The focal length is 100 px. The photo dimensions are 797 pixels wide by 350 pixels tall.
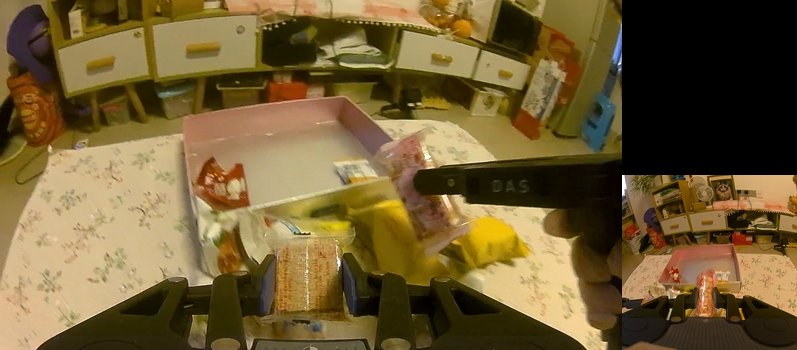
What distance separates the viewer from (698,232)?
1.14 meters

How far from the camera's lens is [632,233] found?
1.22 metres

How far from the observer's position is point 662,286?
0.25 metres

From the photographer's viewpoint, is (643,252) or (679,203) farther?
(643,252)

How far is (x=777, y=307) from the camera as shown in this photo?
20.4 centimetres

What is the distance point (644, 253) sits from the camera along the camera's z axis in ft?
4.49

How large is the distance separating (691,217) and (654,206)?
497mm

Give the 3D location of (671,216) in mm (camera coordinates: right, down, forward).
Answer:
(-443, -551, 1030)

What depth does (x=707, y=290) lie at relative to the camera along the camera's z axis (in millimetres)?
131

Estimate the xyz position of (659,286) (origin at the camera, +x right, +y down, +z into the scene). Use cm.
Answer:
(-13.2, 6.2, 23.4)

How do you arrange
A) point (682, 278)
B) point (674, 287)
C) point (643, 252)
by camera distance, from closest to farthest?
point (674, 287), point (682, 278), point (643, 252)

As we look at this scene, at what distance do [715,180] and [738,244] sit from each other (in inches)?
31.69

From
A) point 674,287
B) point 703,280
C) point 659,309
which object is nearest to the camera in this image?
point 659,309

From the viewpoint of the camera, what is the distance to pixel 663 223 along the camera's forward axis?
105.5cm

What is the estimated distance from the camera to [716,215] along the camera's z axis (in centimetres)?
90.8

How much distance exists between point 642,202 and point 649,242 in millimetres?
788

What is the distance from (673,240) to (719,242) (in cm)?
58.2

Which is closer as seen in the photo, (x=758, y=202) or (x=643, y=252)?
(x=758, y=202)

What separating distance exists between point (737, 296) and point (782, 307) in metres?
0.14

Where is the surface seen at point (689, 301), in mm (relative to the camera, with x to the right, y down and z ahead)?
(-18, 37, 88)

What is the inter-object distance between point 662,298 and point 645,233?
1.86m

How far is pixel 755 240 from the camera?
1.03 m
